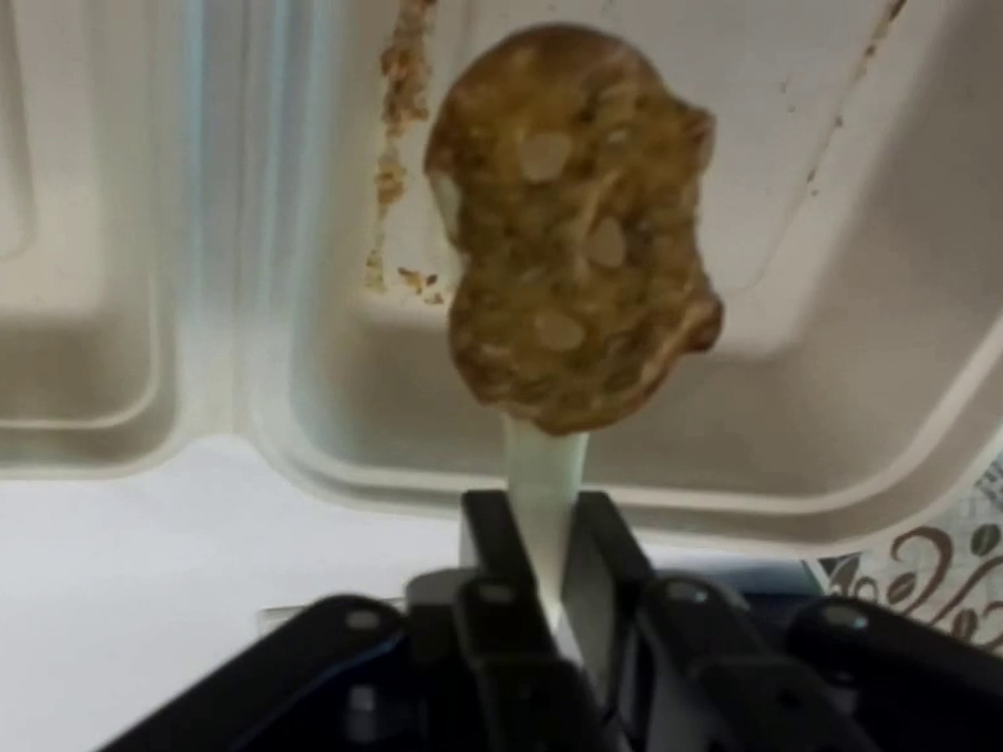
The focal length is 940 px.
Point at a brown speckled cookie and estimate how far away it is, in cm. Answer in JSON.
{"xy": [568, 149], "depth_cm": 12.7}
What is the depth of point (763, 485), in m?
0.217
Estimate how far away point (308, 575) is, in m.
0.287
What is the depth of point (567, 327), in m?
0.137
